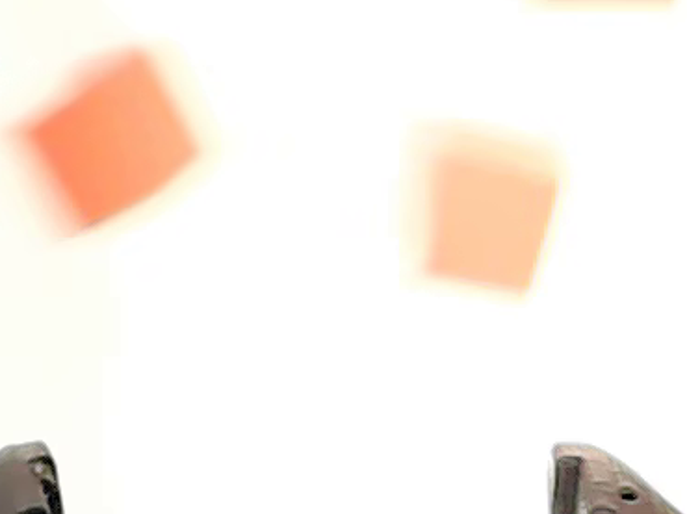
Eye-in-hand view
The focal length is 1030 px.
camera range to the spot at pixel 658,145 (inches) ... 5.7
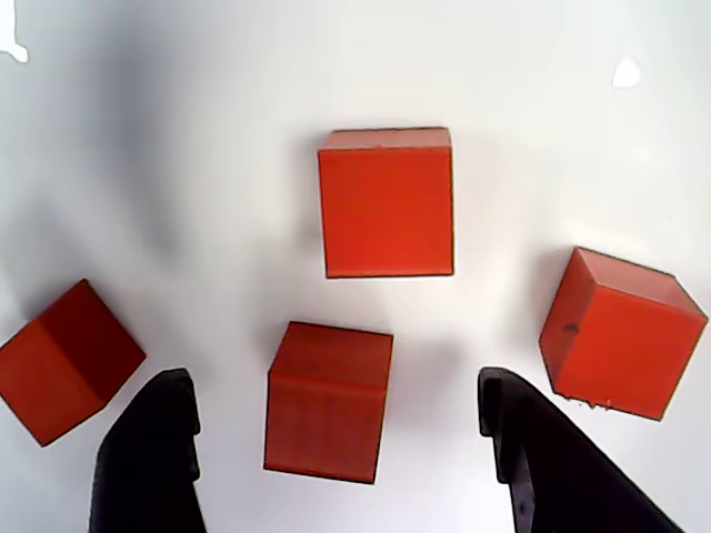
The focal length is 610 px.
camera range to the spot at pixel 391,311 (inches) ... 4.4
